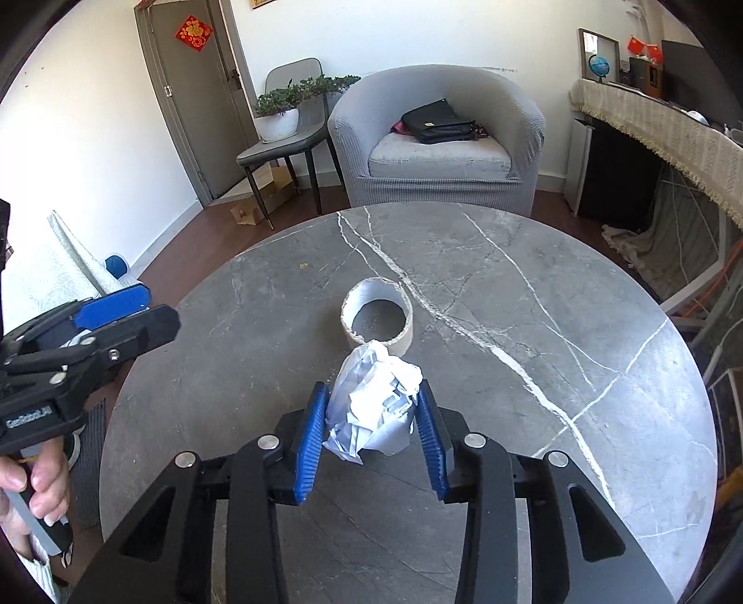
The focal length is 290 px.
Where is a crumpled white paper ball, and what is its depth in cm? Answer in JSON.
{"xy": [372, 409], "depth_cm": 9.2}
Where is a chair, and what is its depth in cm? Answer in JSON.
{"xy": [279, 149], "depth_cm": 100.6}
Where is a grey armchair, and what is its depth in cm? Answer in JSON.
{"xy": [437, 154], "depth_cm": 78.5}
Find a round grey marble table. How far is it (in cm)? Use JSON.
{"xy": [511, 288], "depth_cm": 18.5}
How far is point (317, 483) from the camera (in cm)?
12.3
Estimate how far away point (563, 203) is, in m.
1.146
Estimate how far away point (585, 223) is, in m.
1.018
